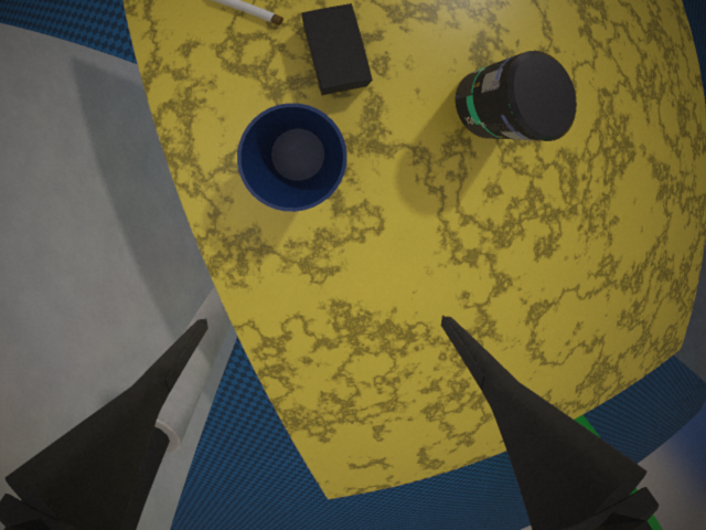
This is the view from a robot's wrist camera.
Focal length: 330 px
> From the viewpoint of this shot, is the pen at (253, 10) under 10cm away?
No
> Please compare the block at (337, 49) and the can at (519, 98) and say which is nearer to the camera.
The can
> depth of the cup at (291, 157)
30.6cm
> What's the depth to the spot at (372, 275)?
36.2cm
> What is the depth value of the spot at (54, 350)?
37.8cm
